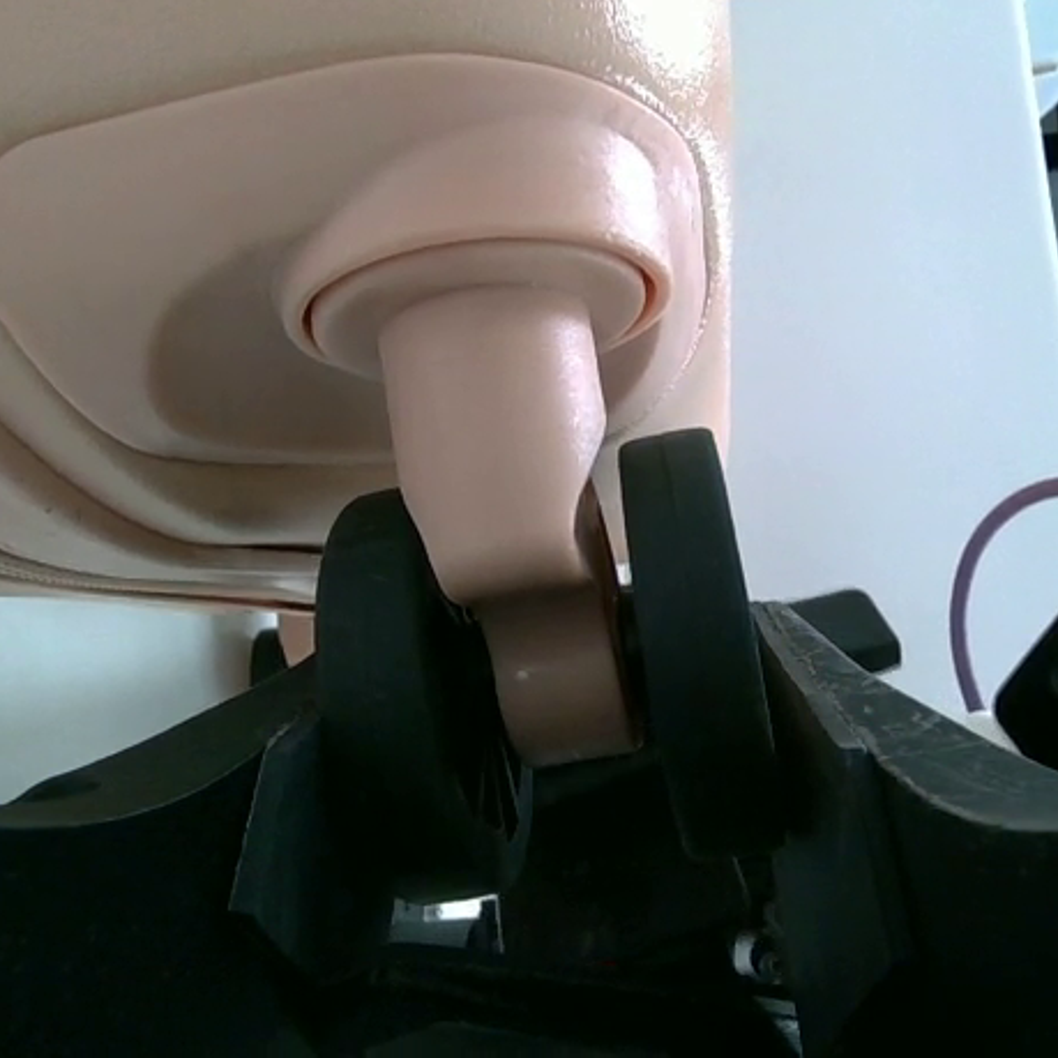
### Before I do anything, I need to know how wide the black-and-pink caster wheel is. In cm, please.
1.2 cm

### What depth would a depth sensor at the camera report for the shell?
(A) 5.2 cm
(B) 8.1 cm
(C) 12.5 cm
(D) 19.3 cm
B

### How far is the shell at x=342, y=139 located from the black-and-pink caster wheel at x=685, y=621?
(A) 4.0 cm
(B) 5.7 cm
B

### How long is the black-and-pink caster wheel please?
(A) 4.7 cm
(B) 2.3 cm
A

